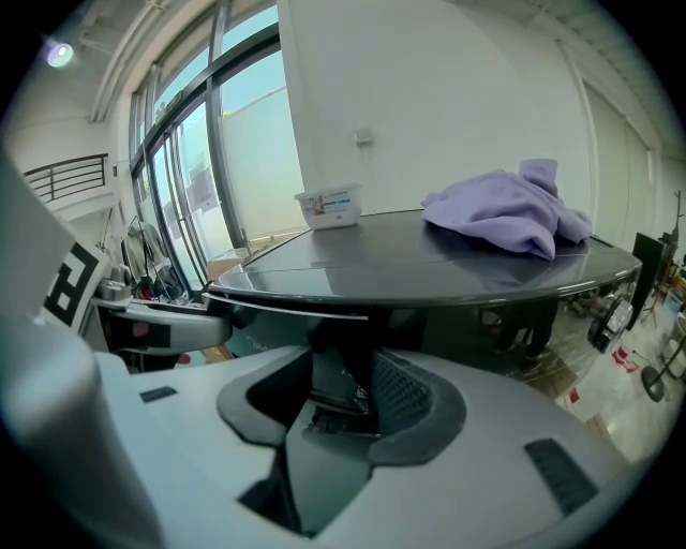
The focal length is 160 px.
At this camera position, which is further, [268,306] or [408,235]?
[408,235]

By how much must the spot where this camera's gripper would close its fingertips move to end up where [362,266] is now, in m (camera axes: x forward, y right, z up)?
(0.021, 0.024, 0.054)

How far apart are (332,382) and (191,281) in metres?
2.928

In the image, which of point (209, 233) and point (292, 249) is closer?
point (292, 249)

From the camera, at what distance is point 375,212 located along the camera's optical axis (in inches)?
33.04

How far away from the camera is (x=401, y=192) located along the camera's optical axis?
76.7cm

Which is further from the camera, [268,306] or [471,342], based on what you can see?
[268,306]

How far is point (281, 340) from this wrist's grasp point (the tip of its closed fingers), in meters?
0.041

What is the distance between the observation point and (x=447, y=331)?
8.3 centimetres

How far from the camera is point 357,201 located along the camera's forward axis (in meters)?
0.331

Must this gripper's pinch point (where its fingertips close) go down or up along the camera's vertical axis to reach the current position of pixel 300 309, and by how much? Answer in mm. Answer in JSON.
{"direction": "up", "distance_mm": 24}

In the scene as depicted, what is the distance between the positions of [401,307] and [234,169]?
1.690 metres

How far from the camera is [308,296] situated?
0.106m

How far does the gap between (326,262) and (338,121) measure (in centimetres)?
92.2

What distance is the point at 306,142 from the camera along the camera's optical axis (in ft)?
2.382

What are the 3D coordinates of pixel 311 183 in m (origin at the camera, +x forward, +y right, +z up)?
(0.818, -0.165, 0.463)

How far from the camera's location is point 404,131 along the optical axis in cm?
63.0

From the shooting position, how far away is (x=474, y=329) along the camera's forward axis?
0.253ft

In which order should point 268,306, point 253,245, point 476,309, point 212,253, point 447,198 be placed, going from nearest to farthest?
point 476,309 < point 268,306 < point 447,198 < point 253,245 < point 212,253

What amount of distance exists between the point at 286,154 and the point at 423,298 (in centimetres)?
133.4

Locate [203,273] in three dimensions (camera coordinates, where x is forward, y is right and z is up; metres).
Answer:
(1.710, -1.792, -0.077)

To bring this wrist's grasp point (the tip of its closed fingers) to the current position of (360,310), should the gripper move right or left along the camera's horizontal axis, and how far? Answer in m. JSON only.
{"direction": "right", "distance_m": 0.019}

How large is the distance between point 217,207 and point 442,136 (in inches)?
75.14

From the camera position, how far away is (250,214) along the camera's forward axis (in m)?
1.286

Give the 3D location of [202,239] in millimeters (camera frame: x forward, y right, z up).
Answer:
(1562, -1672, 341)

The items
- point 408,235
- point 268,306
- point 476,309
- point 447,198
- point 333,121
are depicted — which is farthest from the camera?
point 333,121

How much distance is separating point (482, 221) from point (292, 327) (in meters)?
0.184
